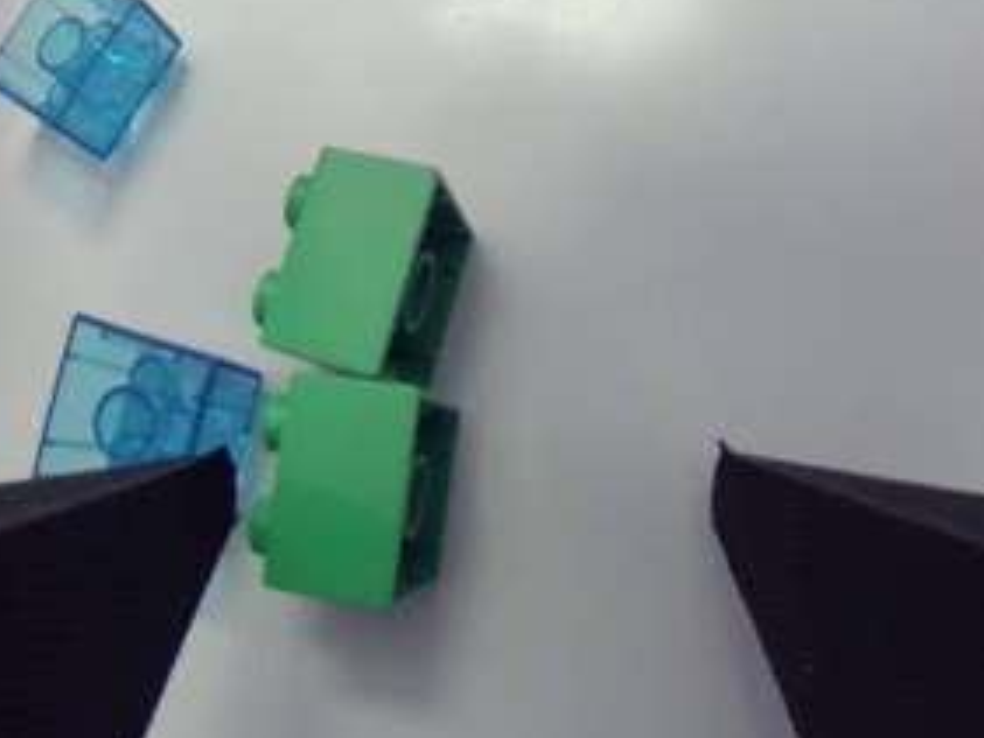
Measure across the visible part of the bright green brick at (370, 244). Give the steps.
Real span ≈ 3.0 cm
Edge pixels: (335, 365), (394, 163)
Span in the image = √((394 - 335)² + (365 - 163)²) = 210 px
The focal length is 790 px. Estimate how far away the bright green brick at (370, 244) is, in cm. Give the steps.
Distance = focal length × real span / span in the image = 790 × 3.0 / 210 = 11.3 cm
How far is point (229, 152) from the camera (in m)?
0.16
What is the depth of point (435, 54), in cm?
15.3
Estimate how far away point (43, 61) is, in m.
0.14
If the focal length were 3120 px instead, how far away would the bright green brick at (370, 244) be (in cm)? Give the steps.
Distance = focal length × real span / span in the image = 3120 × 3.0 / 210 = 44.6 cm
